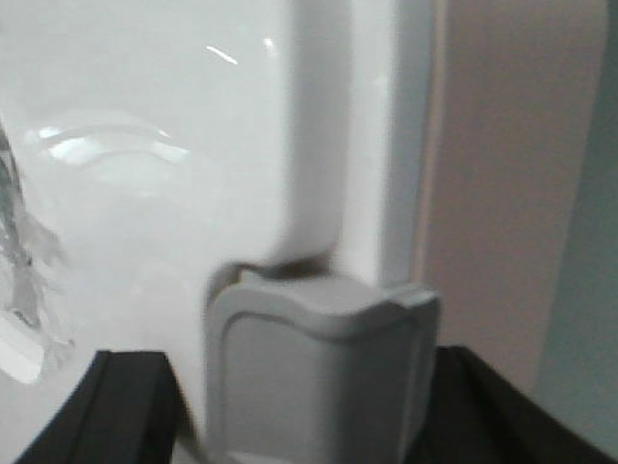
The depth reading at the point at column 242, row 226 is 8.9 cm.
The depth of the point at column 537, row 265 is 11.9 cm.
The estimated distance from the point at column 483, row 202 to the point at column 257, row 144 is 3.7 cm.
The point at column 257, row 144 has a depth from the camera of 8.4 cm.
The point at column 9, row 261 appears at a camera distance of 14.7 cm.
